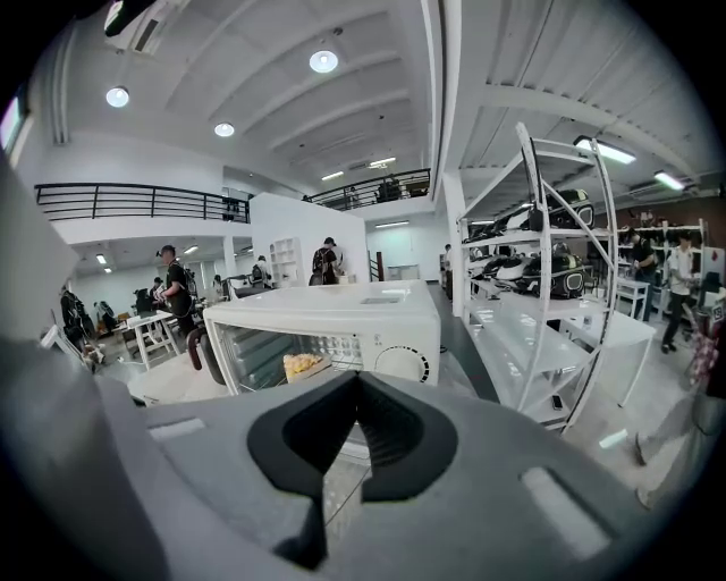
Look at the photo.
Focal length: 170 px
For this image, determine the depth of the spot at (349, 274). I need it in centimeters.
around 402.8 centimeters

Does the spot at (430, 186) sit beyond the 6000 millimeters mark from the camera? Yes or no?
no

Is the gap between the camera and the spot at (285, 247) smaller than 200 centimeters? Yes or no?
no

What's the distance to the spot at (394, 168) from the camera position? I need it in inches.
around 236.6 inches

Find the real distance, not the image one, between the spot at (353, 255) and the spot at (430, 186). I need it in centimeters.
around 254.0 centimeters

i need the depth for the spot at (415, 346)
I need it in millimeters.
around 148 millimeters

